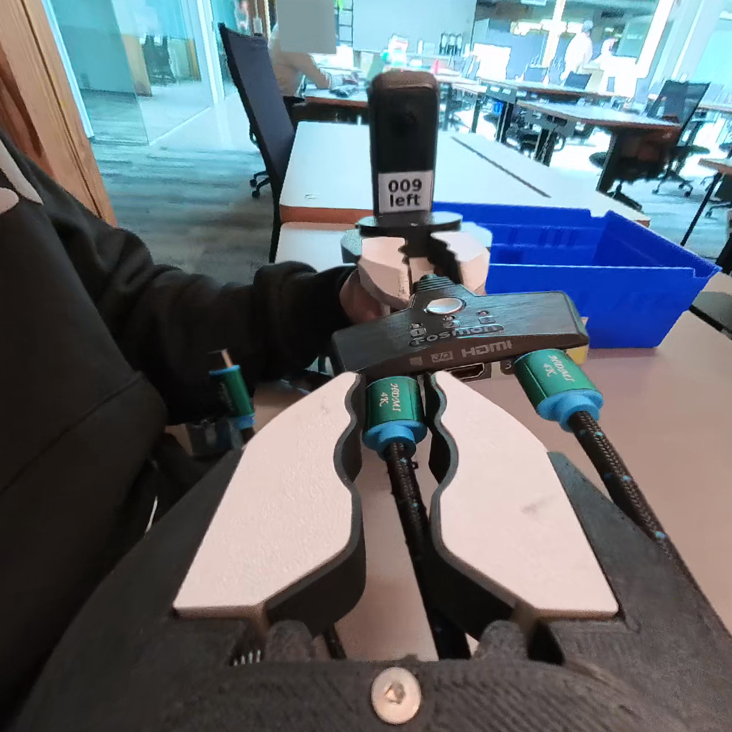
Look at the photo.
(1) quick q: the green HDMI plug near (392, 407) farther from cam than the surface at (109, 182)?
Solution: No.
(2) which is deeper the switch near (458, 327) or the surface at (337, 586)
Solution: the switch near (458, 327)
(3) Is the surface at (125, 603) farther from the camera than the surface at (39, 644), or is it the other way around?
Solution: The more distant is the surface at (39, 644).
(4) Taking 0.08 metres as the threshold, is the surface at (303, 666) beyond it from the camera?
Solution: No.
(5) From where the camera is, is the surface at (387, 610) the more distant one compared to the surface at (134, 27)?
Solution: No.
